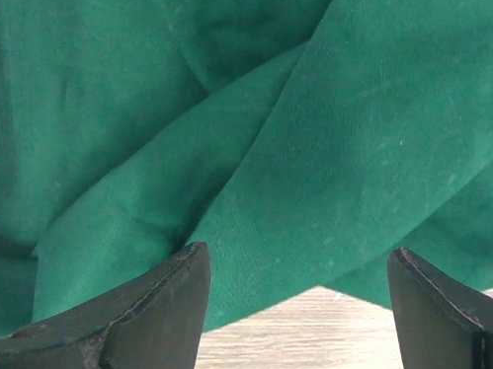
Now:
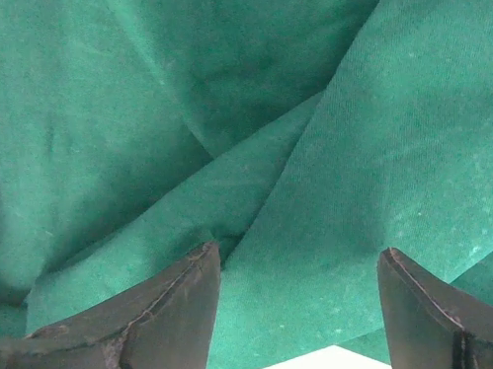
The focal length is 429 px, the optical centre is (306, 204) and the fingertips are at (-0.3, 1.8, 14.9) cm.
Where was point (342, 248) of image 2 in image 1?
[332, 173]
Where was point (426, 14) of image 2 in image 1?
out of view
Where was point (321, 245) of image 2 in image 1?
[313, 169]
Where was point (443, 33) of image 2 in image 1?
out of view
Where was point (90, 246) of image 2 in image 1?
[94, 185]
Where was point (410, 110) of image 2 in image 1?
[389, 49]
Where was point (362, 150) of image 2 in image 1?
[347, 84]
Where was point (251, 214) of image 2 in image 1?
[250, 137]
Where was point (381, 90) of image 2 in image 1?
[363, 32]
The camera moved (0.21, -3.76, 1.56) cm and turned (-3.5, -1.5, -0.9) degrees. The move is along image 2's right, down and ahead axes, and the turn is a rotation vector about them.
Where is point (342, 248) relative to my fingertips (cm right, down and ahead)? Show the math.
Same point in image 1: (332, 173)
Lens distortion: small
Without the rotation = (332, 173) rotated by (3.5, 1.5, 0.9) degrees = (344, 147)
Parallax in y = 147 - 248 = -101 px
Pixels from centre = 147 - 204 = -57 px
Depth = (focal length * move down - pixels from centre * move ahead) / parallax = (429 * (-3.76) - (-57) * 1.56) / (-101) = (-1613.04 - (-88.92)) / (-101) = -1524.12 / (-101) = 15.1 cm
Right of the camera = (x - centre x) * depth / focal length = (342 - 306) * 15.1 / 429 = 1.3 cm
Down from the camera = (y - centre y) * depth / focal length = (248 - 204) * 15.1 / 429 = 1.5 cm
Offset = (right, down, depth) - fingertips = (1.3, 1.5, 15.1) - (-0.3, 1.8, 14.9) = (1.6, -0.3, 0.2) cm
Between the fingers? yes
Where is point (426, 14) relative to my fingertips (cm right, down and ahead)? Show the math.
Same point in image 1: out of view, so can't triangulate
Depth by eye ≈ 14.2 cm
Right of the camera = (x - centre x) * depth / focal length = (426 - 306) * 14.2 / 429 = 4.0 cm
Down from the camera = (y - centre y) * depth / focal length = (14 - 204) * 14.2 / 429 = -6.3 cm
Offset = (right, down, depth) - fingertips = (4.0, -6.3, 14.2) - (-0.3, 1.8, 14.9) = (4.3, -8.1, -0.7) cm
Between the fingers? no
